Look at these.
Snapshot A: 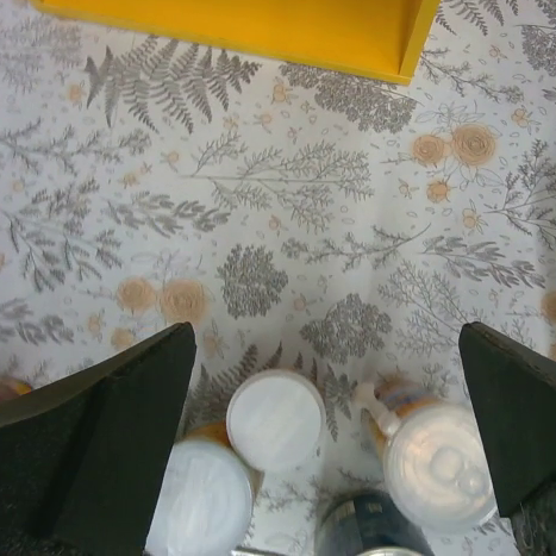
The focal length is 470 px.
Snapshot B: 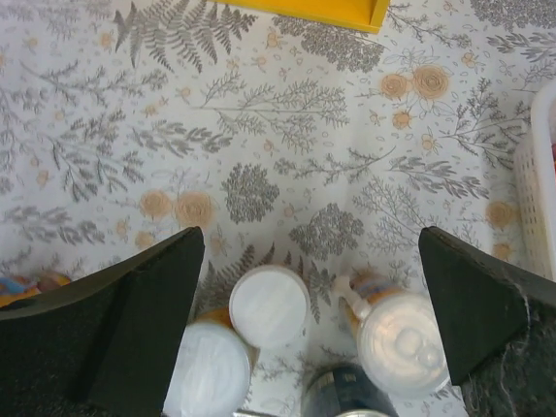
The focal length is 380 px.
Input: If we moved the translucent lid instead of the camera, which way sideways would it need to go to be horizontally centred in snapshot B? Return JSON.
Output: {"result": "left"}
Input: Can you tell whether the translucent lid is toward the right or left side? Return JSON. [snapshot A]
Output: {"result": "right"}
